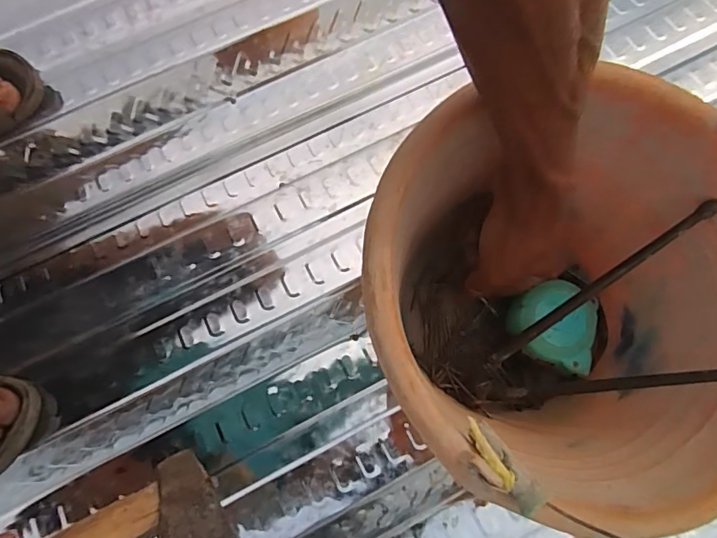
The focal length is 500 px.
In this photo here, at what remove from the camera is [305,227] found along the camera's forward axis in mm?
492

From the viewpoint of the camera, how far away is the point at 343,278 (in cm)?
46.7

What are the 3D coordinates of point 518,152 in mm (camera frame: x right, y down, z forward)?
(89, -64, 275)

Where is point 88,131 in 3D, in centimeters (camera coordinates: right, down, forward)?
(-31.1, -15.8, 60.1)

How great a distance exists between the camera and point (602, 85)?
304 millimetres

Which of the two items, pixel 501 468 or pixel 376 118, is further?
pixel 376 118

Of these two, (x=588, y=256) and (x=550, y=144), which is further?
(x=588, y=256)

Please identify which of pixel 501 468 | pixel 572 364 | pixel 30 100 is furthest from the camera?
pixel 30 100

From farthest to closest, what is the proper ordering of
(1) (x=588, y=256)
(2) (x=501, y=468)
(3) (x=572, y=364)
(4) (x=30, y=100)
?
(4) (x=30, y=100) → (1) (x=588, y=256) → (3) (x=572, y=364) → (2) (x=501, y=468)

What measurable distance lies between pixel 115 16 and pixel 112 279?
0.33 m

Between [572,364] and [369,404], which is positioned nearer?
[572,364]

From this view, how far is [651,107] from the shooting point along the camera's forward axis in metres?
0.30

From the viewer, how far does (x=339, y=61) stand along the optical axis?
63.3cm

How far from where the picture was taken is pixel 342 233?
483 millimetres

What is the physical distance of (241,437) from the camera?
469 millimetres

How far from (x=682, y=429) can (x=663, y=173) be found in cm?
17.4

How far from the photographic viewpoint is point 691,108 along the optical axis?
0.966 feet

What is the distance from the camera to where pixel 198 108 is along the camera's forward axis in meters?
0.62

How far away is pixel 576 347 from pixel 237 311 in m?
0.31

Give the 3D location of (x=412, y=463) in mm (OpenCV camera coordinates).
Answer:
(50, 180, 446)

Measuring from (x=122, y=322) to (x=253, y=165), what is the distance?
0.22 metres

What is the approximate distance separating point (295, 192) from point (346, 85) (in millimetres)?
189

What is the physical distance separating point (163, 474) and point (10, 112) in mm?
419
